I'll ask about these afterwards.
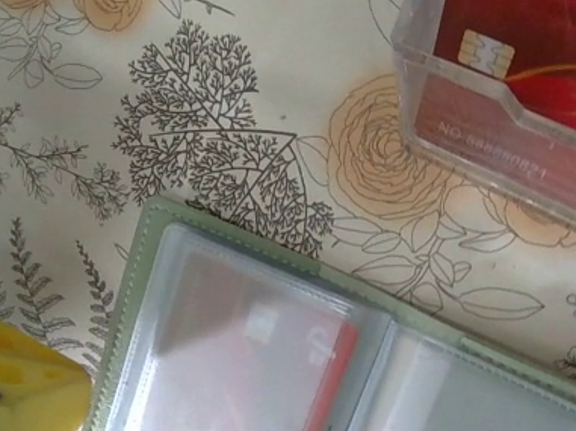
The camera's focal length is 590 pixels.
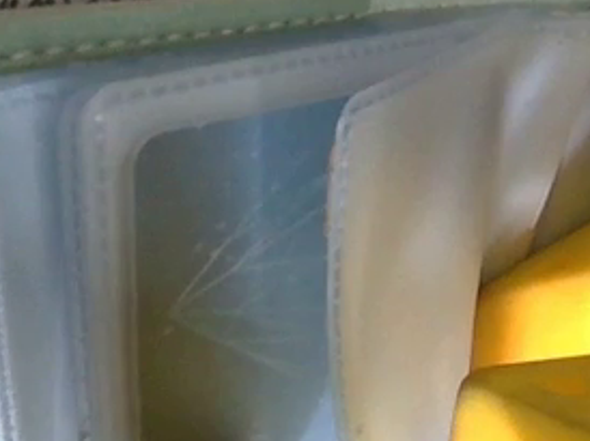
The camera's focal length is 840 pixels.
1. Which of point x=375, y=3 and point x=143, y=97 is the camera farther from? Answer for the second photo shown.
That would be point x=375, y=3.
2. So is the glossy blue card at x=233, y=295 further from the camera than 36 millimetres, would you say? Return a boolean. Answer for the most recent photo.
True
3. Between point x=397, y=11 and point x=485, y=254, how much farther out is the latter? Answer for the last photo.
Something like 21 millimetres.
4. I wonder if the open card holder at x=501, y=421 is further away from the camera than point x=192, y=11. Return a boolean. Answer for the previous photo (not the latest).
False
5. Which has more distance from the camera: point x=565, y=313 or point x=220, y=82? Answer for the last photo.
My answer is point x=565, y=313.
